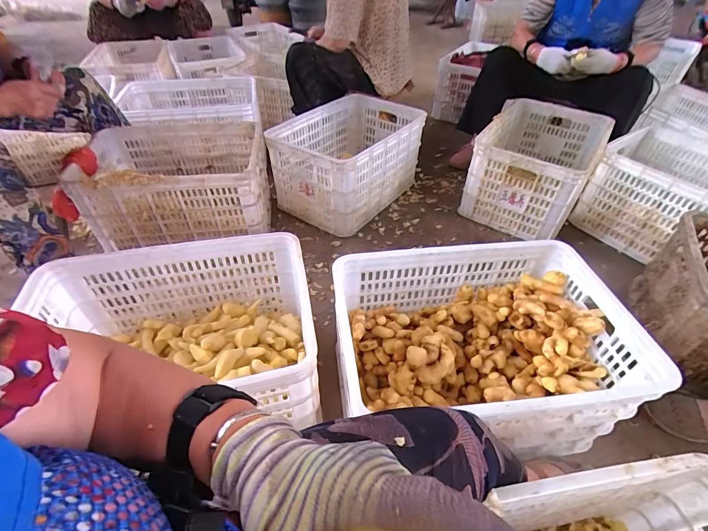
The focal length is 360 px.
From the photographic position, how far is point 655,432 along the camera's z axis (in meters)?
0.780

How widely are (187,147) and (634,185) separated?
1.453 meters

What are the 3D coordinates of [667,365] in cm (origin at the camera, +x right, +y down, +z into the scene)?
(50.2, 16.1, 57.2)

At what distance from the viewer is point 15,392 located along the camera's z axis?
18.6 cm

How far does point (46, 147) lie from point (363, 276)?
131.0 centimetres

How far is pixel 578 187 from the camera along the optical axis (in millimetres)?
1050

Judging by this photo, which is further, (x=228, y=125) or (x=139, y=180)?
(x=228, y=125)

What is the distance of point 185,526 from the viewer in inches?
8.49

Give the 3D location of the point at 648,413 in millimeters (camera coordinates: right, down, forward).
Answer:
(656, 329, 794)

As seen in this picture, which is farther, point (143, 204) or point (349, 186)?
point (349, 186)

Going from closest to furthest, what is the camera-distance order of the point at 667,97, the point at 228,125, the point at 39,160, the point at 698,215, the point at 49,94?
the point at 49,94 < the point at 698,215 < the point at 228,125 < the point at 39,160 < the point at 667,97

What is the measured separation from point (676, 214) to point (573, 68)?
0.618m

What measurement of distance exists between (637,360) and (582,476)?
0.285 m

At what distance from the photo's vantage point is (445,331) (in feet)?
2.548

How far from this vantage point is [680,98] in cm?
157.3

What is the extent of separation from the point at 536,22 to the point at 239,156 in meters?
1.289

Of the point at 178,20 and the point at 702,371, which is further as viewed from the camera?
the point at 178,20

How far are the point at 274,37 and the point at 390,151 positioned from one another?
1.448 metres

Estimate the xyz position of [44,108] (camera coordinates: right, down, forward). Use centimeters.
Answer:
(-69.3, -35.3, 79.6)

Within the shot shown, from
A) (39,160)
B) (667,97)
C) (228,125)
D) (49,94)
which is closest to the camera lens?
(49,94)

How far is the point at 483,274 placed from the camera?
82.9 cm

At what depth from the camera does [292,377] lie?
54.9 cm

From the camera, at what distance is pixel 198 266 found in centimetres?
78.3
